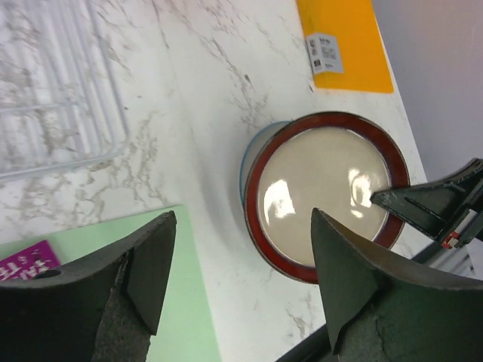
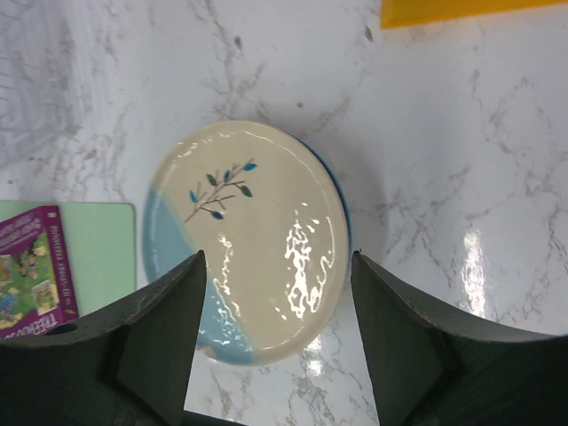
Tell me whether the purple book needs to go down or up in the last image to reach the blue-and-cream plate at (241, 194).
up
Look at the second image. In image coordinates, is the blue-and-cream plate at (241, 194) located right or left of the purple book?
right
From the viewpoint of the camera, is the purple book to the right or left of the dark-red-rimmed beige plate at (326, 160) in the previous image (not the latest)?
left
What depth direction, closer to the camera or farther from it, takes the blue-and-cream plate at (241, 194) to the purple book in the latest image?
farther
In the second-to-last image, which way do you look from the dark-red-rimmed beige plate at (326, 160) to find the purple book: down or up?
down
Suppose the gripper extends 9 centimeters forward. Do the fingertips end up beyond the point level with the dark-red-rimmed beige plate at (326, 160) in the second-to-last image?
Nope
